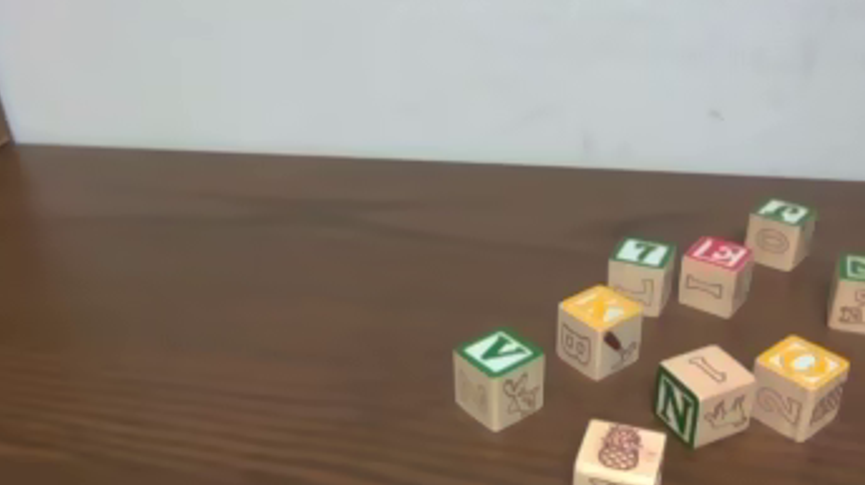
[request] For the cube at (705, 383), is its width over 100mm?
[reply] No.
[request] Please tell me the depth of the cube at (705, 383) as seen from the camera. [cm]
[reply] Roughly 34.1cm.
